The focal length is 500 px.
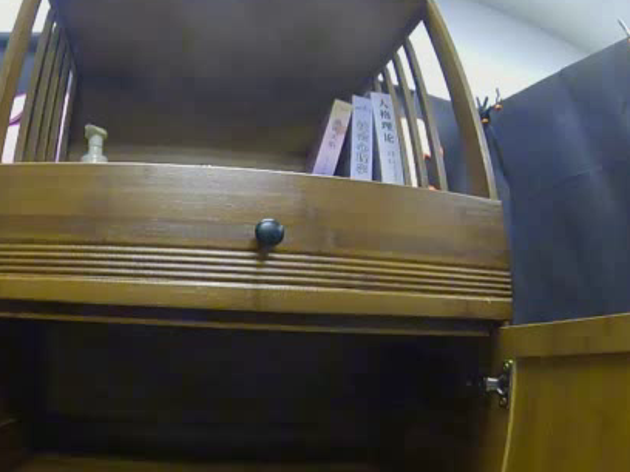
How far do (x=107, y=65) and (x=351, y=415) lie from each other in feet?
2.59

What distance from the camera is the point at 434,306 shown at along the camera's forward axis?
0.47m

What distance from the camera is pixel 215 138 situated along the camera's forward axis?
0.93 m

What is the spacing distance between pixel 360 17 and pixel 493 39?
4.291ft

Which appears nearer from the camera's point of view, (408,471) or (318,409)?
(408,471)

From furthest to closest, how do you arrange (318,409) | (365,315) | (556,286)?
(556,286) > (318,409) > (365,315)

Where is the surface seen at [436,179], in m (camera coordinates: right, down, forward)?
(0.176, -0.093, 0.691)

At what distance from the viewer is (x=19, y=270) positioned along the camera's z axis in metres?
0.36

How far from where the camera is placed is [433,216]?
502 millimetres

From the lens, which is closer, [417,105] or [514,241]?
[417,105]

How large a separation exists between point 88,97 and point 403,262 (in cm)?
68.8

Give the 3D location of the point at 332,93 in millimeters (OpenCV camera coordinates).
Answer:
(48, -305, 908)

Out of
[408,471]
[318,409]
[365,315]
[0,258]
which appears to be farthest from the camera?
[318,409]

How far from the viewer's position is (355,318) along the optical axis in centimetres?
44.7

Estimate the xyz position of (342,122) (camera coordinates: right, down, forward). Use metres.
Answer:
(0.051, -0.204, 0.775)

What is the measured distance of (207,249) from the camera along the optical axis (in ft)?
1.36

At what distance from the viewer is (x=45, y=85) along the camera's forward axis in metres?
0.61

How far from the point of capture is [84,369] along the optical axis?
627 mm

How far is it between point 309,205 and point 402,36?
492 mm

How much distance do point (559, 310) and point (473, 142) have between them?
730mm

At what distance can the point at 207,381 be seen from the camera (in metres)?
0.69

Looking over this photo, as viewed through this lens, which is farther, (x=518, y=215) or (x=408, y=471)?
(x=518, y=215)

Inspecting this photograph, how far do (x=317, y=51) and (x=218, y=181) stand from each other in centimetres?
48.3
